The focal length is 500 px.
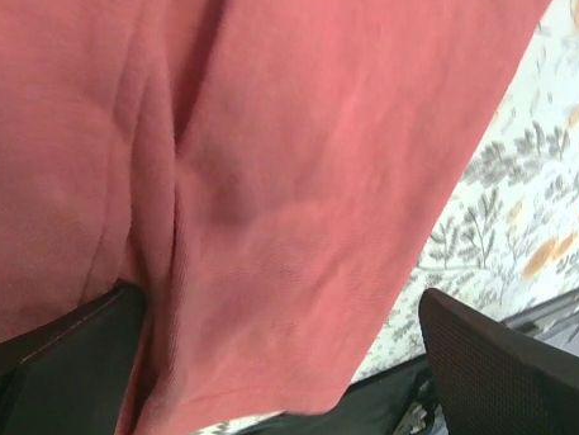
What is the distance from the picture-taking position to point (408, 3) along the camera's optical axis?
0.496 ft

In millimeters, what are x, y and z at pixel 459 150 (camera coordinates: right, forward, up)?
(69, 203, 27)

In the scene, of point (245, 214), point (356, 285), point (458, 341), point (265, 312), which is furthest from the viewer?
point (356, 285)

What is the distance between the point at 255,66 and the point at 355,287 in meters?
0.111

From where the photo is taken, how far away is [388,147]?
17.8 cm

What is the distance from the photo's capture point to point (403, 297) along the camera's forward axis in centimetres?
27.0

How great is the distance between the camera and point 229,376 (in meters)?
0.187

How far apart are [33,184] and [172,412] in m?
0.090

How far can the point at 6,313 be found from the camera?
0.413ft

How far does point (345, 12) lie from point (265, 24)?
0.089 ft

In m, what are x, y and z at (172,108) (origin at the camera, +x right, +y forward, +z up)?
(-0.029, 0.123, 0.027)

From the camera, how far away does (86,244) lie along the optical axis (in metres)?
0.130

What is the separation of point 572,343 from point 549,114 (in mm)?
509

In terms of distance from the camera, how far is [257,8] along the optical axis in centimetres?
12.0

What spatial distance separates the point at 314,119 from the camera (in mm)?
149

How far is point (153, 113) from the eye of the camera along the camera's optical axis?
0.392 feet

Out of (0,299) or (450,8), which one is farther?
(450,8)

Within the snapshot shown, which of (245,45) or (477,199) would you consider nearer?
(245,45)

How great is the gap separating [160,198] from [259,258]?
0.044 metres

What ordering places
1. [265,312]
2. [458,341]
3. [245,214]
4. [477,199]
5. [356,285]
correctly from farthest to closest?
[477,199], [356,285], [265,312], [245,214], [458,341]

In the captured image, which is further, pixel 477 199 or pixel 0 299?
pixel 477 199

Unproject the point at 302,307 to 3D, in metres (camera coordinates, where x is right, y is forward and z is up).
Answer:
(0.005, 0.190, -0.035)

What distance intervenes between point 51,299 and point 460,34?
15.4cm
